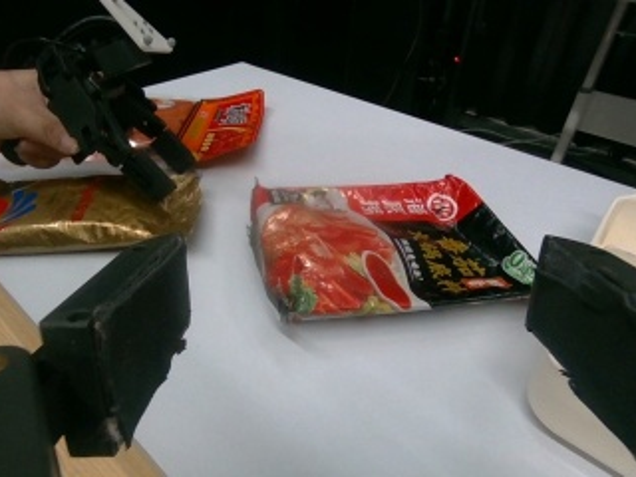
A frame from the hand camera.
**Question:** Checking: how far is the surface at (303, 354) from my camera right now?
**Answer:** roughly 10.6 in

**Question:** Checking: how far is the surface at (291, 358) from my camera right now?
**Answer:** roughly 10.5 in

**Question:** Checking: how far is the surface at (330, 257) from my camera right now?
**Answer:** roughly 11.3 in

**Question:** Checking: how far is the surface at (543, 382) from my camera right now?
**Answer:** roughly 8.8 in

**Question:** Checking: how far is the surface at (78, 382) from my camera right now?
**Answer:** roughly 2.5 in

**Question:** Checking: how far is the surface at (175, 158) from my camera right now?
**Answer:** roughly 15.6 in

